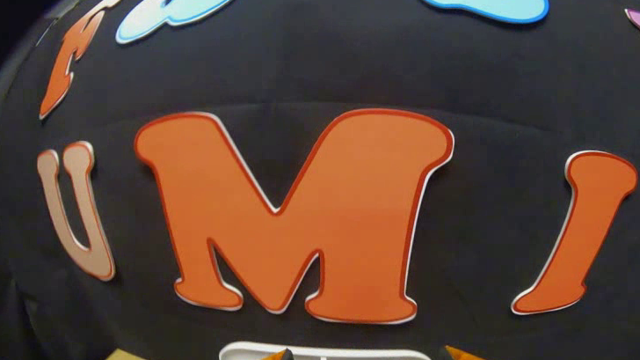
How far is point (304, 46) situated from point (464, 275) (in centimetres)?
35.5

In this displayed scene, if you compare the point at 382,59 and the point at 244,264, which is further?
the point at 244,264

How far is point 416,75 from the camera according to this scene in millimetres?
260

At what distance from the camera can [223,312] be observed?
37.1 centimetres

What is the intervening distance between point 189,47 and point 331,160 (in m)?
0.246

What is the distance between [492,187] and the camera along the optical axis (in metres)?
0.270

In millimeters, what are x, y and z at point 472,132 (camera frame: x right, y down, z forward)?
(154, -63, 262)

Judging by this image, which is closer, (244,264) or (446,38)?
(446,38)

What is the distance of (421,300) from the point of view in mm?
317

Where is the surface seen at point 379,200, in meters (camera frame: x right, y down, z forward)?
(0.061, 0.023, 0.288)

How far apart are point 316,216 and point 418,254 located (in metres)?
0.128

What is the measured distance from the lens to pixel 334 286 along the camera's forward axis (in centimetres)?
32.4

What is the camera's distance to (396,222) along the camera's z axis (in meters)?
0.291

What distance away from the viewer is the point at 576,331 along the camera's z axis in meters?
0.282

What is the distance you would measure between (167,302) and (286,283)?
24.2cm

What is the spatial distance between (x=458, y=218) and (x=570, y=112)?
21.5cm

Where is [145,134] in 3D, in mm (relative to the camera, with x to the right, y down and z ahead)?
(-227, -78, 312)

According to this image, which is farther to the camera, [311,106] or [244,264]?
[244,264]

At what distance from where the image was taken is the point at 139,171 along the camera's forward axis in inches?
12.94

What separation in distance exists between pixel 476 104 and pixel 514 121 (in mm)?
50

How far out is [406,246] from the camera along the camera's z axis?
29.7 centimetres
